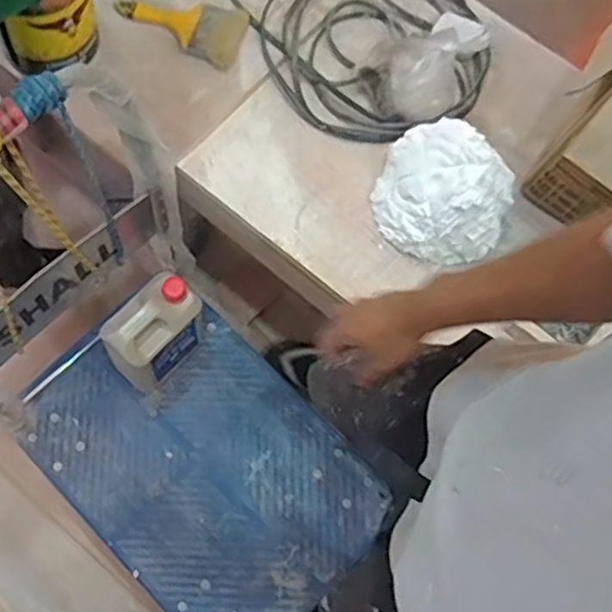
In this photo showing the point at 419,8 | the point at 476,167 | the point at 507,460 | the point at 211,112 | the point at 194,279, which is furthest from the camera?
the point at 194,279

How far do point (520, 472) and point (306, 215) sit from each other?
808mm

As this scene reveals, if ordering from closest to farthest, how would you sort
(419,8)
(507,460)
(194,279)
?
(507,460), (419,8), (194,279)

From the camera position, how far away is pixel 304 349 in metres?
1.50

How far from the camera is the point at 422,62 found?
108.7 centimetres

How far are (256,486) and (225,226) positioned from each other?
0.50m

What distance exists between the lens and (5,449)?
4.549ft

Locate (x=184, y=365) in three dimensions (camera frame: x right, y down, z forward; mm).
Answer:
(-249, 123, 1351)

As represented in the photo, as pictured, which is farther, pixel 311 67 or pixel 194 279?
pixel 194 279

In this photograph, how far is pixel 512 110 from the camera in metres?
1.26

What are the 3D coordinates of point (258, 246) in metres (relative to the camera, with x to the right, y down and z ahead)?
(-0.086, -0.095, 1.159)

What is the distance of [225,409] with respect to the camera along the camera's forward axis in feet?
4.39

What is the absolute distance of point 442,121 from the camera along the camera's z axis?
1.09 m

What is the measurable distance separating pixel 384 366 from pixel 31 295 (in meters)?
0.57

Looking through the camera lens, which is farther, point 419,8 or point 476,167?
point 419,8

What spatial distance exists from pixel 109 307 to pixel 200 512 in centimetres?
52.9

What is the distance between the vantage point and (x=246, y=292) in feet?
5.22

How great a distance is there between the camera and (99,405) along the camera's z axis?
4.273 ft

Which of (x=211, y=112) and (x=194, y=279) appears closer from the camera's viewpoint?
(x=211, y=112)

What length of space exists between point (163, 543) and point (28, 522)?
1.138ft

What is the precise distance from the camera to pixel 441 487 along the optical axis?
506 millimetres

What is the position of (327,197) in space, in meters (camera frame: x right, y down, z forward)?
(0.026, -0.172, 1.161)

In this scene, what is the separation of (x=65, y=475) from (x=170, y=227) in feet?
1.70
